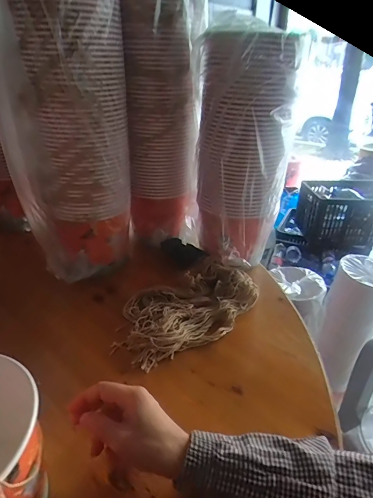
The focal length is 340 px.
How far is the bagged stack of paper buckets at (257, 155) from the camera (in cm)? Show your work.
Endpoints: (251, 17), (229, 252)
Physical span ≈ 43.4 cm
Span in the image = √((251 − 229)² + (252 − 17)²) = 236 px
Depth = focal length × physical span ÷ span in the image = 340 × 43.4 ÷ 236 = 62.5 cm
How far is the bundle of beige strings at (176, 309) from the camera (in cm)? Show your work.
Endpoints: (112, 350), (255, 283)
Physical span ≈ 27.5 cm
Span in the image = √((255 − 112)² + (350 − 283)²) = 158 px
Depth = focal length × physical span ÷ span in the image = 340 × 27.5 ÷ 158 = 59.2 cm
